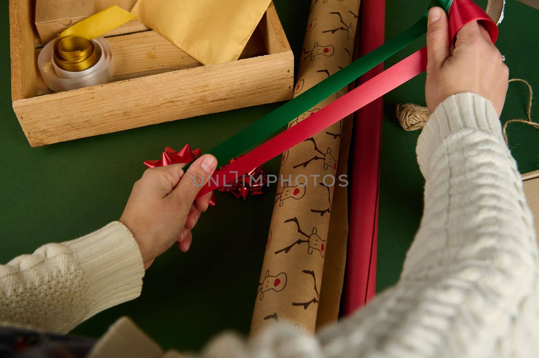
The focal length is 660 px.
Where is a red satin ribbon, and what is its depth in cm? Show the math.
Pixel: (323, 119)
Opposite edges: (198, 194), (426, 57)
Size in pixels = sqrt((426 - 198)**2 + (194 - 57)**2) = 266 px
True size ~ 32.0 cm
Depth = focal length * true size / size in pixels = 660 * 32.0 / 266 = 79.4 cm
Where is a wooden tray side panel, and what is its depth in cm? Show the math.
Pixel: (156, 99)
Opposite edges: (22, 122), (291, 73)
Size in pixels = sqrt((291 - 22)**2 + (122 - 73)**2) = 273 px
True size ~ 35.8 cm
Depth = focal length * true size / size in pixels = 660 * 35.8 / 273 = 86.5 cm
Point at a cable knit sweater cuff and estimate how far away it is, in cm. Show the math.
Pixel: (109, 266)
Opposite edges: (107, 225), (111, 306)
Size in pixels = sqrt((111 - 107)**2 + (306 - 225)**2) = 81 px
True size ~ 8.8 cm
Depth = focal length * true size / size in pixels = 660 * 8.8 / 81 = 71.7 cm
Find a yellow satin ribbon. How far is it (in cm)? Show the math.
Pixel: (82, 37)
Opposite edges: (57, 65), (123, 9)
Size in pixels = sqrt((123 - 57)**2 + (65 - 9)**2) = 87 px
True size ~ 12.2 cm
Depth = focal length * true size / size in pixels = 660 * 12.2 / 87 = 92.6 cm
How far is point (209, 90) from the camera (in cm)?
87.2
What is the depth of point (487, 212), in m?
0.569
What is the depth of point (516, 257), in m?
0.542
